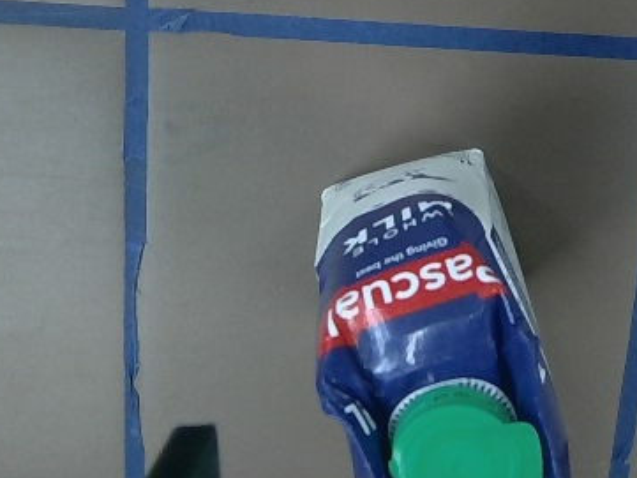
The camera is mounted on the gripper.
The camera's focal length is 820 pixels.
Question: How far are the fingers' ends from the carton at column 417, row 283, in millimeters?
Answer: Roughly 56 mm.

